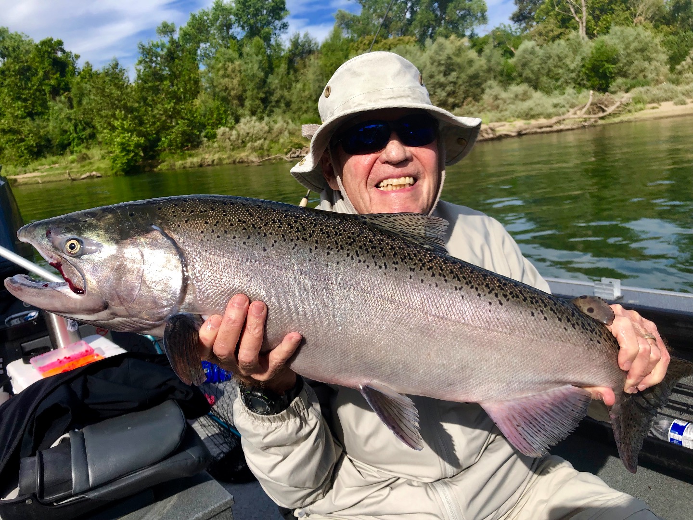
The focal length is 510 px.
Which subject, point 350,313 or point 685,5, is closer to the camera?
point 350,313

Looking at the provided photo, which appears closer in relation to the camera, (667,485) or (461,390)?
(461,390)

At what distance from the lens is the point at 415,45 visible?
5475 cm

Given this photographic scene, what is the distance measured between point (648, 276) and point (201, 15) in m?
79.0

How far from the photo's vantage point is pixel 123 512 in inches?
91.1

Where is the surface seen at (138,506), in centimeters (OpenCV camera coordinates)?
(-96, 114, 234)

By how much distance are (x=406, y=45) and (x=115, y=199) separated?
42.1 meters

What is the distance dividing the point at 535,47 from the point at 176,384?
170 feet

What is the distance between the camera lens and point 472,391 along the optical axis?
206 cm

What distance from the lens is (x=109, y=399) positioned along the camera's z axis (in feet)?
8.07

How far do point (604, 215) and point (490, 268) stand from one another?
11555 millimetres

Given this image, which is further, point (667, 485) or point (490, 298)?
point (667, 485)

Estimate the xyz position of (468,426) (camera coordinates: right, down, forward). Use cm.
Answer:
(55, 75, 228)

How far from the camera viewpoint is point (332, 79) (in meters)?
2.89

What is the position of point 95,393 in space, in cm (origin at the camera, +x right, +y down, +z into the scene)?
(-123, 65, 248)

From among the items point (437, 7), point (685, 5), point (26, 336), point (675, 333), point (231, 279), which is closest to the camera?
point (231, 279)

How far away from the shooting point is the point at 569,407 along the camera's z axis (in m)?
2.13

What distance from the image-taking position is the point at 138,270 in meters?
1.90

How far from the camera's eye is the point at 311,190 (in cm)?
336

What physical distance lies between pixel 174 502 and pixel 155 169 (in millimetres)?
50963

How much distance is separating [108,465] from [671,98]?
4478cm

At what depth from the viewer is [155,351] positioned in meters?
4.06

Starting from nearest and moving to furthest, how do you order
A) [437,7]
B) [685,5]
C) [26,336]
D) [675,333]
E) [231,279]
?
[231,279] → [675,333] → [26,336] → [685,5] → [437,7]
